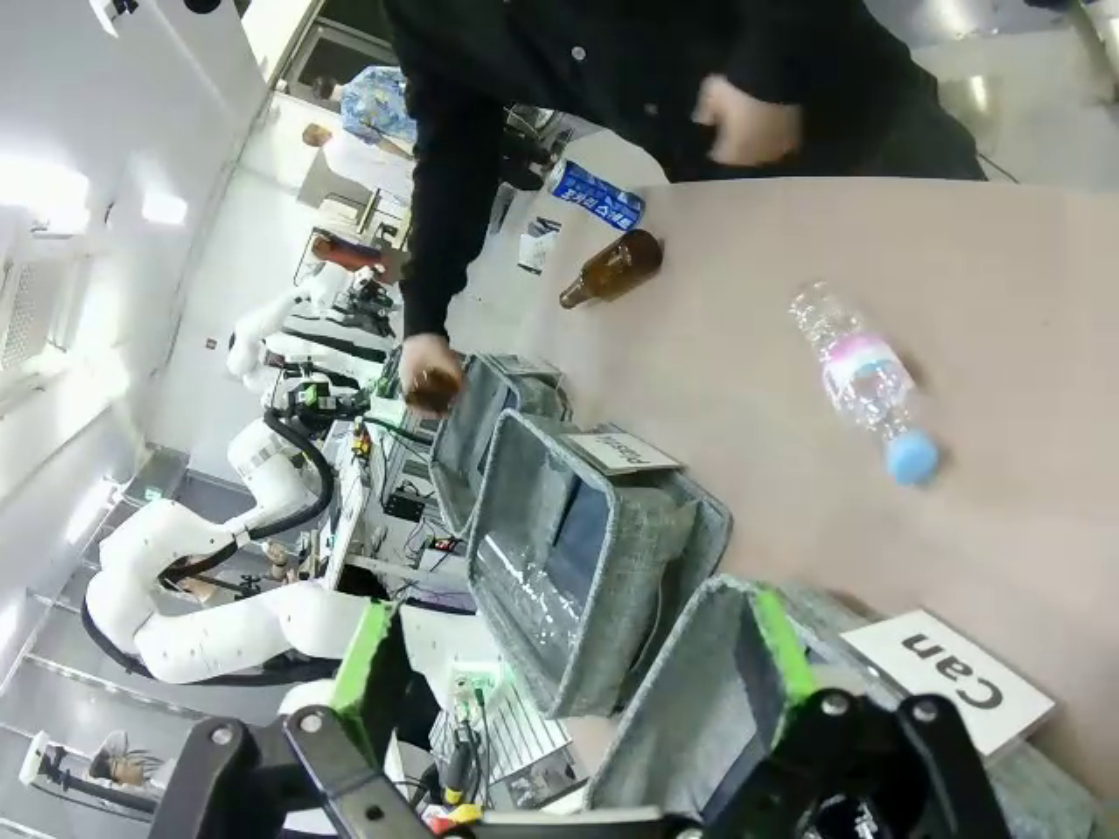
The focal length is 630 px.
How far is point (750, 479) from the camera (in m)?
0.495
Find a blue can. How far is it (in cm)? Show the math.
Pixel: (598, 191)
Edge pixels: (559, 177), (640, 219)
Apparent span = sqrt((640 - 559)^2 + (219 - 177)^2) = 91 px
Actual span ≈ 12.1 cm
Distance = focal length * actual span / apparent span = 630 * 12.1 / 91 = 83.8 cm
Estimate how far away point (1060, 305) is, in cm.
28.5
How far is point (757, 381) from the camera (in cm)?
52.2
